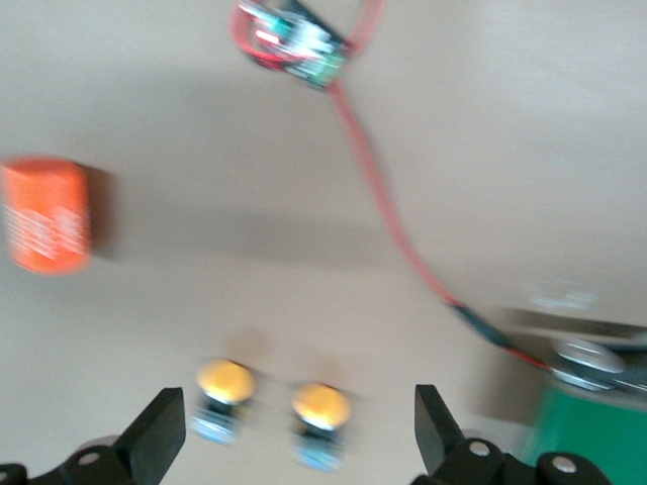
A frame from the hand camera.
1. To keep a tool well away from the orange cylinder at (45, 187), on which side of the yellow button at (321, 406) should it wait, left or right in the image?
right
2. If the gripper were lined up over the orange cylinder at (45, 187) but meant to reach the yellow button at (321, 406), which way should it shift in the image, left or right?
right
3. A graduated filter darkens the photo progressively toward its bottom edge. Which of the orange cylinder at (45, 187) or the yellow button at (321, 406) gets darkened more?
the yellow button
